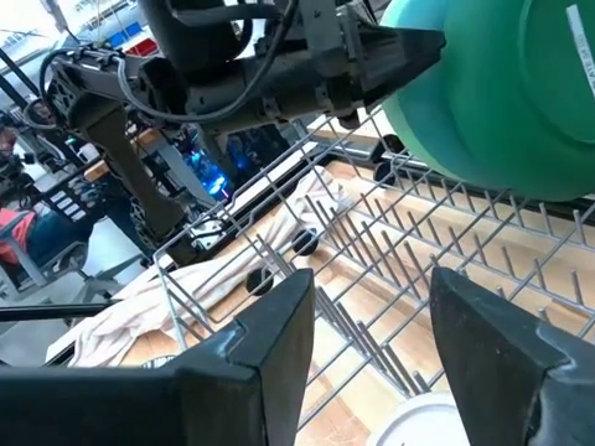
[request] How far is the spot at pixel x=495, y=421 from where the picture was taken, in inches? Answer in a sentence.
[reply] The spot at pixel x=495, y=421 appears at a camera distance of 2.7 inches.
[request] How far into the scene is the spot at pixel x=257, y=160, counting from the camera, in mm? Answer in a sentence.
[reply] The camera sees the spot at pixel x=257, y=160 at a depth of 3353 millimeters.
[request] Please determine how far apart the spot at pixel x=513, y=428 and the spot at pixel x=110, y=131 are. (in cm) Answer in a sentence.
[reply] In the real scene, the spot at pixel x=513, y=428 and the spot at pixel x=110, y=131 are separated by 63.0 centimeters, point to point.
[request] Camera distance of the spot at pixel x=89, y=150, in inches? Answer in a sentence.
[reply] The range from the camera to the spot at pixel x=89, y=150 is 101.4 inches.
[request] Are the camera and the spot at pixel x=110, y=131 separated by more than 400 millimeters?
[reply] Yes
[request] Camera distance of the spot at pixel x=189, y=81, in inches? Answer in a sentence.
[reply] The range from the camera to the spot at pixel x=189, y=81 is 13.3 inches.
